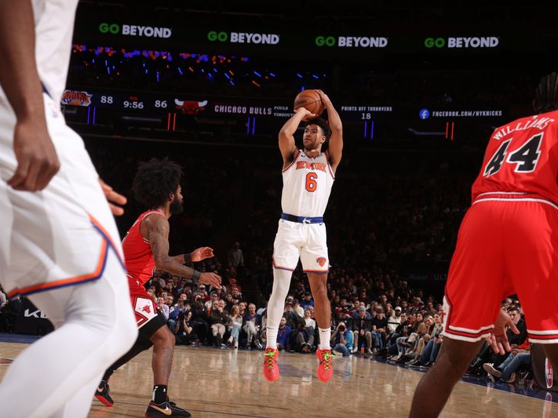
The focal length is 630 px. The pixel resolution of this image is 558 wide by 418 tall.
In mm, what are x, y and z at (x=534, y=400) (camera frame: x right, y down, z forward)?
(2774, 2077, 6872)

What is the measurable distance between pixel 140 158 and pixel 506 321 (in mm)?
22817

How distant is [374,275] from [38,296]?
17907 millimetres

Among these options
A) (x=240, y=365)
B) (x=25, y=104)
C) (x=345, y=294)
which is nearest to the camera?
(x=25, y=104)

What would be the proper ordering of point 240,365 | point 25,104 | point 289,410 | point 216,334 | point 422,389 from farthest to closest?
point 216,334 > point 240,365 > point 289,410 > point 422,389 > point 25,104

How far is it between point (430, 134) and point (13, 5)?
24.9m

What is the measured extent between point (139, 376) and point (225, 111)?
1714cm

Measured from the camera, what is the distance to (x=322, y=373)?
6.22m

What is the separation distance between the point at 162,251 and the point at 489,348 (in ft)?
21.9

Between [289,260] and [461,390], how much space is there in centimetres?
273

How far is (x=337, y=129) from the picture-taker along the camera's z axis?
20.5ft

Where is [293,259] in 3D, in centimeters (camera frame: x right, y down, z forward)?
(15, 50, 623)

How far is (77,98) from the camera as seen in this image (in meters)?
22.4

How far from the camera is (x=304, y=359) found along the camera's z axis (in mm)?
10978

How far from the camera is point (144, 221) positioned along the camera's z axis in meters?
4.61

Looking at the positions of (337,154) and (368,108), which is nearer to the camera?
(337,154)

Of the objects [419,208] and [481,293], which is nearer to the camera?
[481,293]

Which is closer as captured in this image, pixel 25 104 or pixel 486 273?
pixel 25 104

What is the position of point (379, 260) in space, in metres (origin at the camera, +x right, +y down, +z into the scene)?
(3.20, 1.65, 20.14)

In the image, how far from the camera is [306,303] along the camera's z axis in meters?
15.5

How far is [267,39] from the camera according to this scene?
22.5 metres

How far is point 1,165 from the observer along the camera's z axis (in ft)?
4.67

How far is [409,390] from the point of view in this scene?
7084 mm
